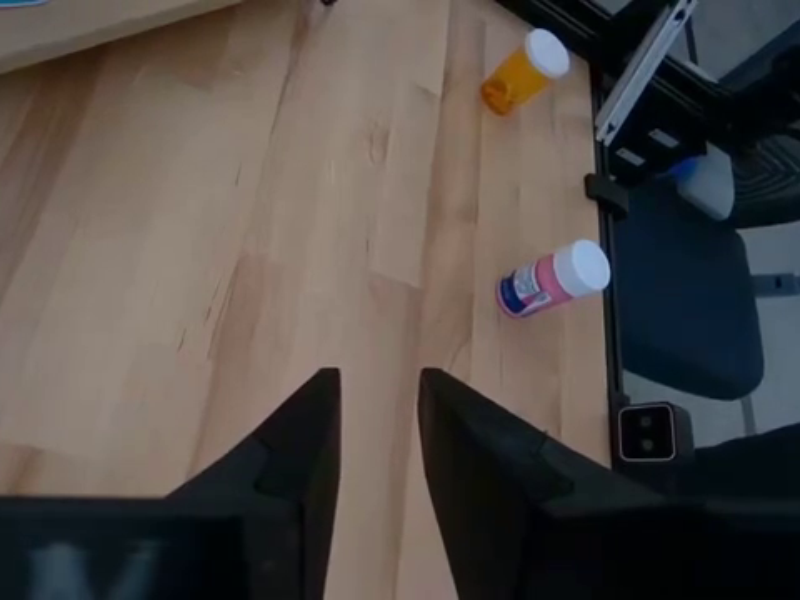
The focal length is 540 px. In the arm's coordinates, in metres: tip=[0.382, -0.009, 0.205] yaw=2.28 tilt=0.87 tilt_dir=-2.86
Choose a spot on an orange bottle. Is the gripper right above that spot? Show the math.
Orange bottle: pixel (537, 65)
Going straight down, the gripper lands at: (184, 488)
Offset right in the image ≈ 0.238 m
Offset up in the image ≈ 0.340 m
Image right, in the arm's axes = (cos(yaw), sin(yaw)) = (cos(2.28), sin(2.28)) = (-0.651, 0.759)
Image up, in the arm's axes = (-sin(yaw), cos(yaw)) = (-0.759, -0.651)
Move = offset right × image right + offset up × image up = 0.238 × (-0.651, 0.759) + 0.340 × (-0.759, -0.651) = (-0.413, -0.041) m
New position = tip + move = (0.382, -0.009) + (-0.413, -0.041) = (-0.031, -0.050) m
Distance to move = √((-0.413)² + (-0.041)²) = 0.415 m
Lined up (within 0.02 m)? 0.415 ≥ 0.02, so no
